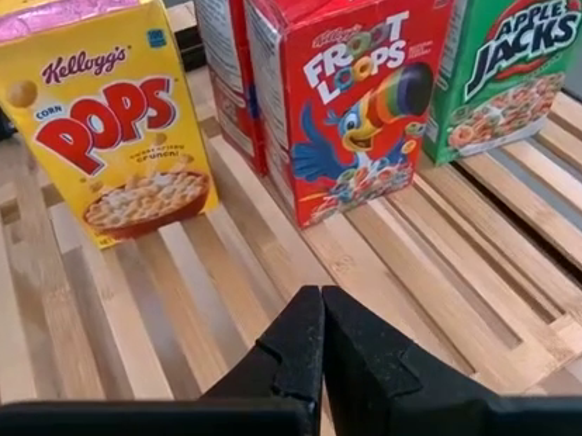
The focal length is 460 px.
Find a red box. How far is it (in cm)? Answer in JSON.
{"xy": [349, 83], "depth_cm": 18.4}
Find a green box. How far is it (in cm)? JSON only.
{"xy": [512, 56], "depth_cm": 22.0}
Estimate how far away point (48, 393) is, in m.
0.205
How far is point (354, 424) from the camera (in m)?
0.075
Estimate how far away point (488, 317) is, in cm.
21.4
